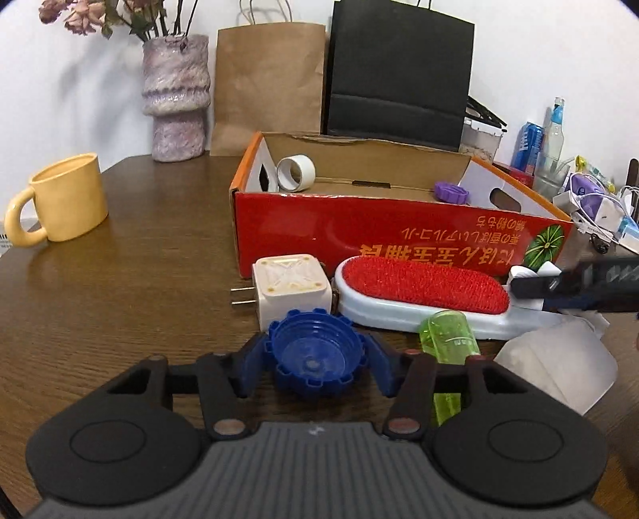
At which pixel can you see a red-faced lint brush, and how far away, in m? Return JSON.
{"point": [419, 289], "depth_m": 0.18}

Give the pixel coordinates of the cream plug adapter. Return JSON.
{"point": [291, 289]}

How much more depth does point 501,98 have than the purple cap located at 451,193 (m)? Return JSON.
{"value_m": 0.14}

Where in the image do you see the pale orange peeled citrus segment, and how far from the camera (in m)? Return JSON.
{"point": null, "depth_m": null}

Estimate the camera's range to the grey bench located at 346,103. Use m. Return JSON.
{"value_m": null}

